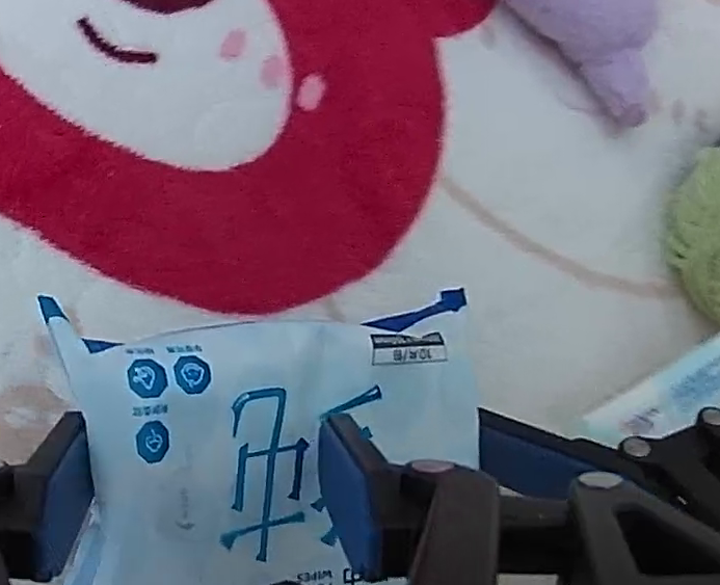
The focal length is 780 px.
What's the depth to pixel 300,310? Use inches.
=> Looks like 8.7 in.
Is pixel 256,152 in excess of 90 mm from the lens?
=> Yes.
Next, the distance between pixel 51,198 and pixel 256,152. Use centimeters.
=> ~6.2 cm
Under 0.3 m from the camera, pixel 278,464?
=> Yes.
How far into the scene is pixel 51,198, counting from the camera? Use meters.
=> Roughly 0.201 m from the viewpoint.
